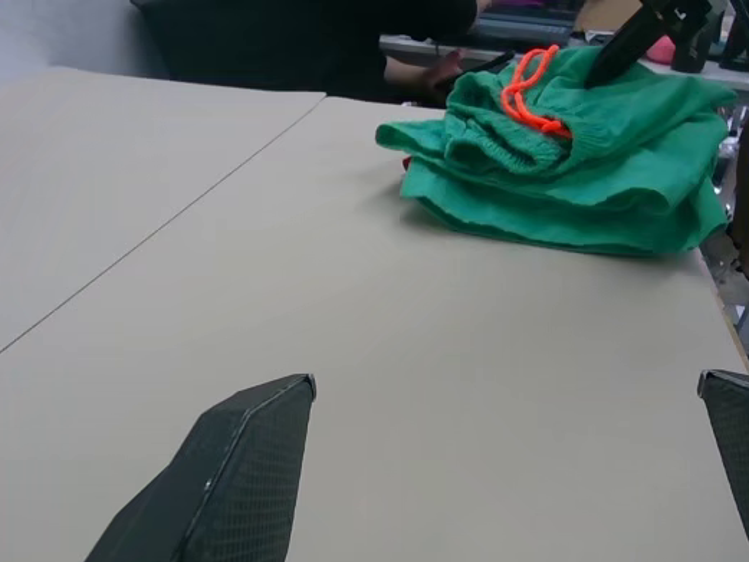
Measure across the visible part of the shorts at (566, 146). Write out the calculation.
Physical size ~ 25.5 cm
Edges: (377, 129), (716, 161)
Size in pixels = sqrt((716 - 377)**2 + (161 - 129)**2) = 341 px
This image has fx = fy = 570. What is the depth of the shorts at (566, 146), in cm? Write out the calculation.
Distance = focal length * physical size / size in pixels = 570 * 25.5 / 341 = 42.6 cm
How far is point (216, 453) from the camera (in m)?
0.067
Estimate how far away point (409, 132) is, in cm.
43.0
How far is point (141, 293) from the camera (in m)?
0.319
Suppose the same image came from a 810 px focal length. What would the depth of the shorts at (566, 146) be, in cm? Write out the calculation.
Distance = focal length * physical size / size in pixels = 810 * 25.5 / 341 = 60.6 cm
